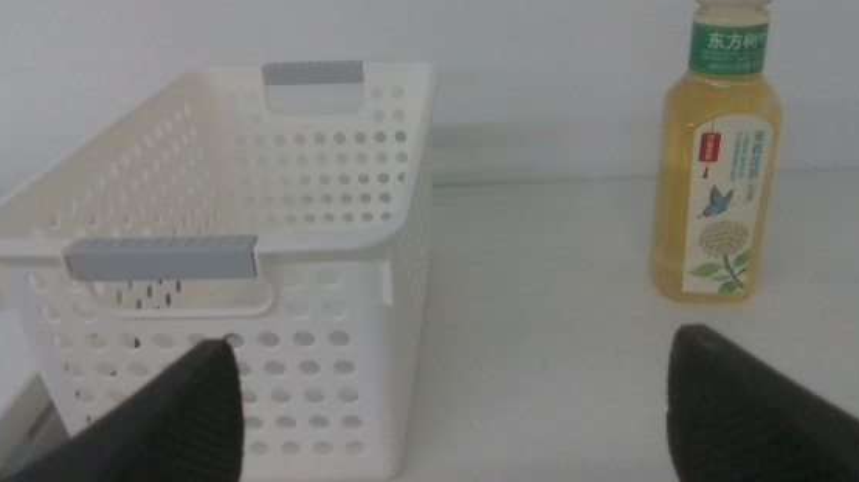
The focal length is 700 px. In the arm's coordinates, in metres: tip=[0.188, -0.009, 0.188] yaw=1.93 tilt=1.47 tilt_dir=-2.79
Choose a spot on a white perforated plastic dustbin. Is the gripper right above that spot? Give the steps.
White perforated plastic dustbin: pixel (224, 223)
Where the gripper would land: below the picture
Offset right in the picture ~ -0.160 m
Offset up in the picture ~ 0.372 m
Picture right, in the arm's axes = (cos(yaw), sin(yaw)) = (cos(1.93), sin(1.93)) = (-0.352, 0.936)
Picture up, in the arm's axes = (-sin(yaw), cos(yaw)) = (-0.936, -0.352)
Move = offset right * picture right + offset up * picture up = -0.160 * (-0.352, 0.936) + 0.372 * (-0.936, -0.352) = (-0.292, -0.281) m
Goal = tip + move = (0.188, -0.009) + (-0.292, -0.281) = (-0.104, -0.290) m
Length of the move = sqrt((-0.292)**2 + (-0.281)**2) = 0.405 m
Lined up (within 0.02 m)? 0.405 >= 0.02, so no
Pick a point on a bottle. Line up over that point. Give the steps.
Bottle: pixel (720, 126)
Where the gripper would land: below the picture
Offset right in the picture ~ 0.160 m
Offset up in the picture ~ 0.284 m
Picture right, in the arm's axes = (cos(yaw), sin(yaw)) = (cos(1.93), sin(1.93)) = (-0.352, 0.936)
Picture up, in the arm's axes = (-sin(yaw), cos(yaw)) = (-0.936, -0.352)
Move = offset right * picture right + offset up * picture up = 0.160 * (-0.352, 0.936) + 0.284 * (-0.936, -0.352) = (-0.322, 0.050) m
Goal = tip + move = (0.188, -0.009) + (-0.322, 0.050) = (-0.134, 0.041) m
Length of the move = sqrt((-0.322)**2 + 0.050**2) = 0.326 m
Lined up before moving (within 0.02 m)? 0.326 >= 0.02, so no
